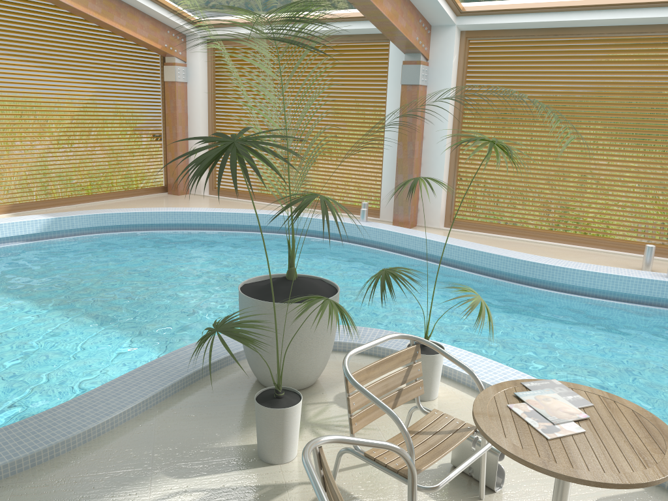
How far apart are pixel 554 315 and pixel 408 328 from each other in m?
1.72

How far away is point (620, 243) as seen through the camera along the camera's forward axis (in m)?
8.12

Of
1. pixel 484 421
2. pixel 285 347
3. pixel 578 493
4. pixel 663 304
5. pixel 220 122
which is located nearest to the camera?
pixel 484 421

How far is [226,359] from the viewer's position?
406 centimetres

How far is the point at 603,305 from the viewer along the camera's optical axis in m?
6.56

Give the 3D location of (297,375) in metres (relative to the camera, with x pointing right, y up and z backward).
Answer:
(-0.23, -0.79, -3.64)

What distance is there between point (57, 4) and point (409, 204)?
6294mm

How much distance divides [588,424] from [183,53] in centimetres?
1073

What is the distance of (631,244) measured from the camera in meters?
8.05

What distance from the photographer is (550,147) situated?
859cm

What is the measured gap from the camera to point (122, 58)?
10.8 metres

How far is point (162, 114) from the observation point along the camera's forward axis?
11.8m

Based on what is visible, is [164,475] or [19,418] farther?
[19,418]

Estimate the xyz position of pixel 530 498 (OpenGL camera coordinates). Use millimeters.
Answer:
(945, -1194, -2789)

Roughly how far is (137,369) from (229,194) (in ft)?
26.4

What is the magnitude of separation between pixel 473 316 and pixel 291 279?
2.95 meters

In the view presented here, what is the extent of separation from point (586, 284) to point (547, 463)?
17.9ft

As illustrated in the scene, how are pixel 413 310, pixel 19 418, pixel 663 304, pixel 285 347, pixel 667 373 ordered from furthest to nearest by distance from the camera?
pixel 663 304, pixel 413 310, pixel 667 373, pixel 19 418, pixel 285 347

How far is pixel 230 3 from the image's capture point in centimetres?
1587

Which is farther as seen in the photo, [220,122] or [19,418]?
[220,122]

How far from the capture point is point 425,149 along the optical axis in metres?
9.07

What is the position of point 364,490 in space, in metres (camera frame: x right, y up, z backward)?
(0.15, -1.16, -2.79)

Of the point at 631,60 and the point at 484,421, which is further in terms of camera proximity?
the point at 631,60
